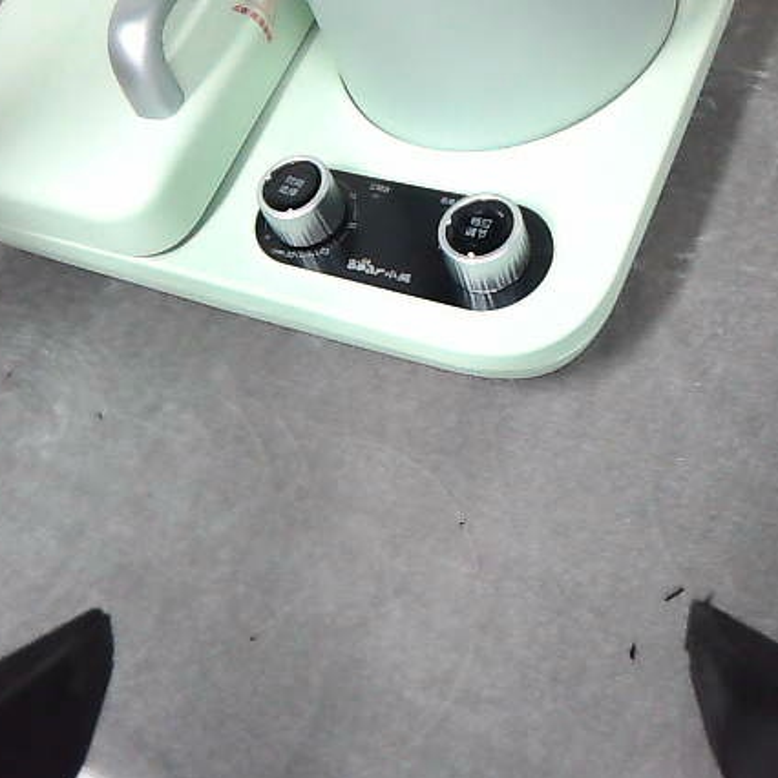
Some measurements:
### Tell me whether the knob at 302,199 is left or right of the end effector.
left

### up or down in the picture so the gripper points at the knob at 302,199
up

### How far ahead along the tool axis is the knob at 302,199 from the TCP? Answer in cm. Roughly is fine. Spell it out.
twenty-five centimetres

